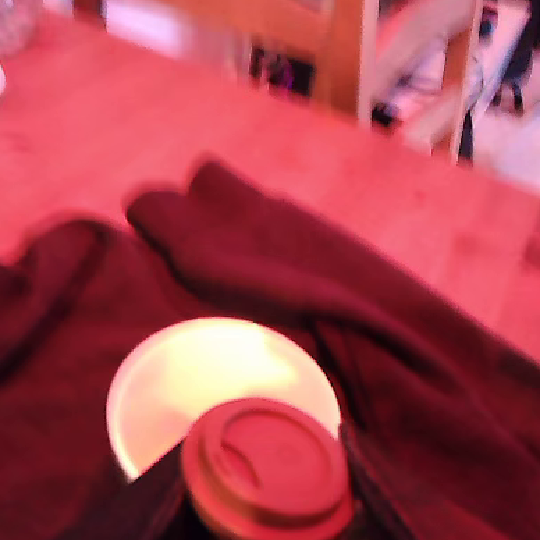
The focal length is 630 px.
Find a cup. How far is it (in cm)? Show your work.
Location: (265, 472)
Edge pixels: (200, 519), (348, 480)
Apparent span = sqrt((348 - 200)^2 + (519 - 480)^2) = 153 px
Actual span: about 2.4 cm
Depth = focal length * actual span / apparent span = 630 * 2.4 / 153 = 9.9 cm
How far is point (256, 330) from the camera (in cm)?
25.0
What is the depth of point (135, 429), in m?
0.229
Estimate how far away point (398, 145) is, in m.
0.523
